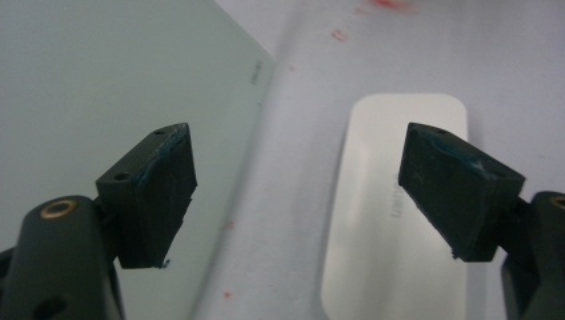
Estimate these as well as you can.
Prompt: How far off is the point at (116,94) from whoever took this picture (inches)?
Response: around 6.1 inches

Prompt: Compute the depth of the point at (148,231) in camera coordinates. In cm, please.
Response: around 7.3 centimetres

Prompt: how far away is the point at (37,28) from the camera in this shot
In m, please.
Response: around 0.131 metres

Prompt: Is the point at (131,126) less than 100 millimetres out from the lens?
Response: nope

